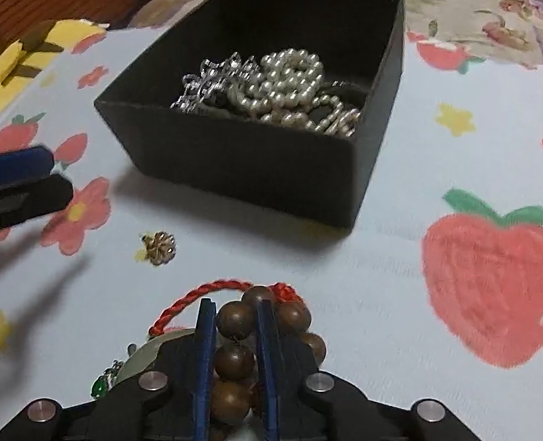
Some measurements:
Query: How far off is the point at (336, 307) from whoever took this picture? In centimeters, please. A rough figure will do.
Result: around 14 cm
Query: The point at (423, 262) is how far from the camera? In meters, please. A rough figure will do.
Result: around 0.14 m
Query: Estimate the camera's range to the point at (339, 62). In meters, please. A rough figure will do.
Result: around 0.22 m
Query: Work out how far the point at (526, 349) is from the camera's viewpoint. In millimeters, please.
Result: around 115 mm
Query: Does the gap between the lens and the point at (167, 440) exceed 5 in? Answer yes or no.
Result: no
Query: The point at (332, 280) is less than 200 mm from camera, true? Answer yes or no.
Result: yes
